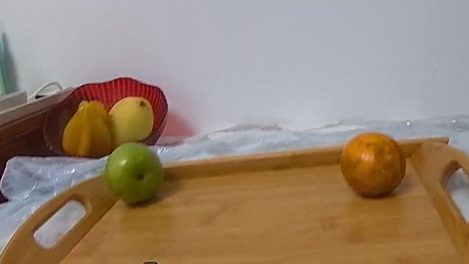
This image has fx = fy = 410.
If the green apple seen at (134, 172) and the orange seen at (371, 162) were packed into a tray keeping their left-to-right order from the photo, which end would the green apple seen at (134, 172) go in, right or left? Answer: left
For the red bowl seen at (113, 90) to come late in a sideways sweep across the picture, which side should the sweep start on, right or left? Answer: right
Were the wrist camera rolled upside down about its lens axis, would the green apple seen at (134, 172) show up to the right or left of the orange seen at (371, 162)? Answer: right
